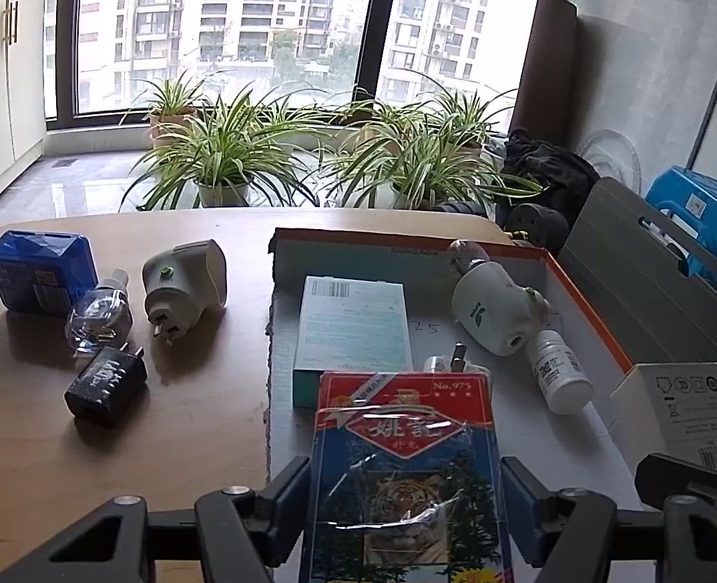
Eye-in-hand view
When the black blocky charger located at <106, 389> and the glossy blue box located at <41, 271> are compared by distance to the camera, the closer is the black blocky charger.
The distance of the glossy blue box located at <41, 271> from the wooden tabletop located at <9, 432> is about 5 inches.
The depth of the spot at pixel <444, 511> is 5 inches.
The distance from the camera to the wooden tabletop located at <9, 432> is 9 inches.
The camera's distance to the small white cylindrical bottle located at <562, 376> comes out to 11 inches.
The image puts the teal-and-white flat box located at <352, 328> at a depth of 12 inches.
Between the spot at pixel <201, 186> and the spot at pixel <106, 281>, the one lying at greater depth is the spot at pixel <201, 186>.
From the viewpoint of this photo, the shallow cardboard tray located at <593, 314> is 13 inches away.
